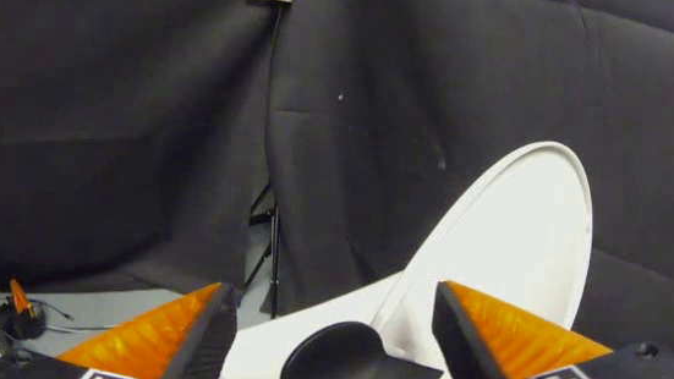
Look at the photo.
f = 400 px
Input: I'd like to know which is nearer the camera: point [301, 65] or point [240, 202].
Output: Point [301, 65]
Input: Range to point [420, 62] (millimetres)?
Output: 736 millimetres
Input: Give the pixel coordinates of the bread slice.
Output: I don't see a bread slice.
